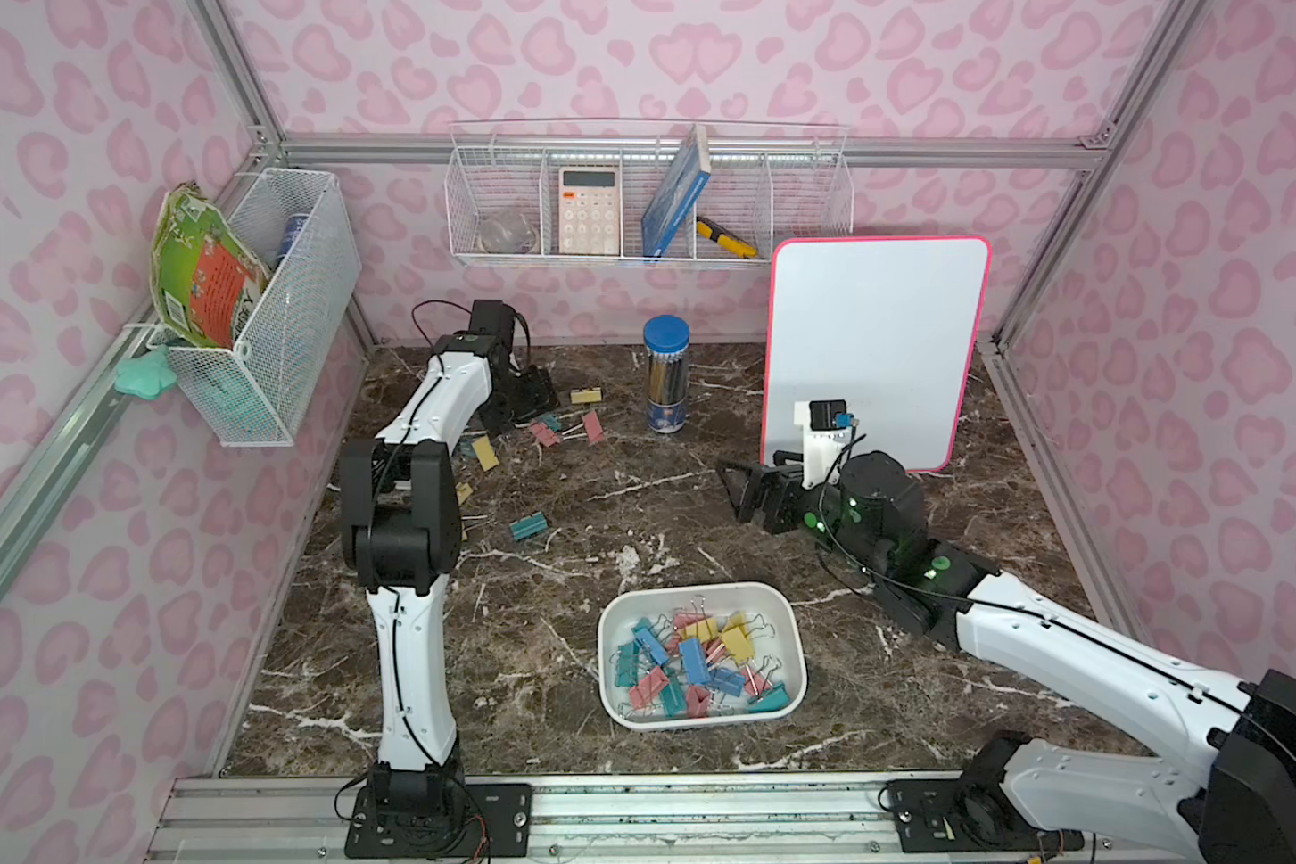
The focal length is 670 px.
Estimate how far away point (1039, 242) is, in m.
1.114
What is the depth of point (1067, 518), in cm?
101.6
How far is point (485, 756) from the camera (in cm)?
79.7
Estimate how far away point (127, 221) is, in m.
0.723
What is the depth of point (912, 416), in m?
0.927
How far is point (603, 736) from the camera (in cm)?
81.2
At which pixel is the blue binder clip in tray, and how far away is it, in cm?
(652, 645), 85.0 cm
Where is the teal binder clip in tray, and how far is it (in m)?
(628, 654), 0.852 m
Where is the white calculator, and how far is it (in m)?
(590, 193), 0.956 m
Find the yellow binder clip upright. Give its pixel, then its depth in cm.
(483, 448), 104.7 cm
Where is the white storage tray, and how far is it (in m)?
(671, 654), 0.834 m
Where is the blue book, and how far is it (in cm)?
(689, 177), 87.9 cm
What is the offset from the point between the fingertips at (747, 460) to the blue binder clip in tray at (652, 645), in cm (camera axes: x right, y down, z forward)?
-11.1, 24.3, 6.6
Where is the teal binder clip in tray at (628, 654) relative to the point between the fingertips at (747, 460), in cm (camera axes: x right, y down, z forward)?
-14.2, 25.4, 6.8
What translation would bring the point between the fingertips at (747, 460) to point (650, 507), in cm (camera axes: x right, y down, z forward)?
-11.4, 9.3, 22.6
